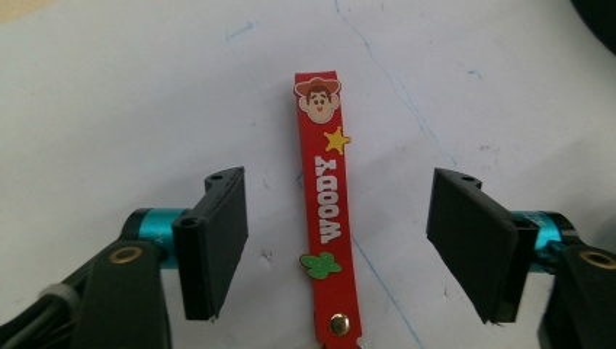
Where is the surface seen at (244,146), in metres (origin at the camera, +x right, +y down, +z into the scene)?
(-0.026, -0.012, 0.128)

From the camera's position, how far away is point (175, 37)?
132 mm

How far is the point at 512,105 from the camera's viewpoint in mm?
144

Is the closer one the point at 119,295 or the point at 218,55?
the point at 119,295

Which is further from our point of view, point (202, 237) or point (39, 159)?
point (39, 159)

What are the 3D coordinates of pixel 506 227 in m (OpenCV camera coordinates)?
(0.042, 0.011, 0.067)

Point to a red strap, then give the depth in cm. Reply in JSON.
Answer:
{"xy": [329, 211], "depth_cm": 12.0}

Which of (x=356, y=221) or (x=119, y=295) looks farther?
(x=356, y=221)

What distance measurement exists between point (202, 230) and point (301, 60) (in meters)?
0.094

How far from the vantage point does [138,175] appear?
123 mm

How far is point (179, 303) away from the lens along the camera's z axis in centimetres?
10.2

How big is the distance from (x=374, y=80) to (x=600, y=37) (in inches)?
4.59

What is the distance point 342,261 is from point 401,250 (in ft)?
0.088

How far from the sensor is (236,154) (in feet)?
0.419

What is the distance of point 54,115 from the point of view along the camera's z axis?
12.3 cm

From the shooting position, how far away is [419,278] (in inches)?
5.02

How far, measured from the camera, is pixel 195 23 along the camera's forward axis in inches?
5.29

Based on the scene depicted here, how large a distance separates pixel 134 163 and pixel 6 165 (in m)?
0.046
